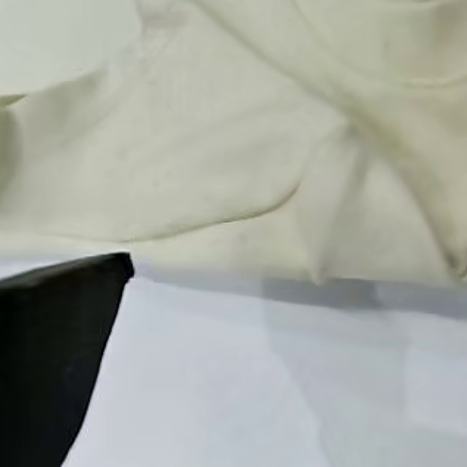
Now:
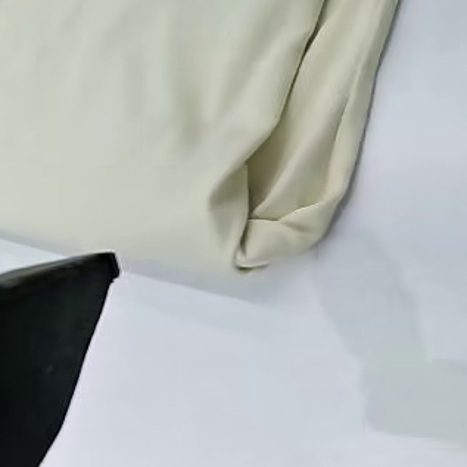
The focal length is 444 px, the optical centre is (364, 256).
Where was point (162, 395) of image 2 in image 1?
out of view
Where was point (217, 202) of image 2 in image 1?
moved
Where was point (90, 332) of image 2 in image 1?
on the gripper
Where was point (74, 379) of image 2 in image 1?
on the gripper
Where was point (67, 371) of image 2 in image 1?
on the gripper
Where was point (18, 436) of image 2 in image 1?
on the gripper
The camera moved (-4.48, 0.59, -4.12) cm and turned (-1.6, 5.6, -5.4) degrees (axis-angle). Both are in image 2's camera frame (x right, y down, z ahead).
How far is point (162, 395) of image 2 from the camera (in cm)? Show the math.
Same point in image 1: out of view, so can't triangulate
Depth by eye ≈ 17.3 cm
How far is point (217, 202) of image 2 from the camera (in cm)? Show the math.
Same point in image 1: it moved, so can't triangulate
Depth by eye ≈ 17.6 cm
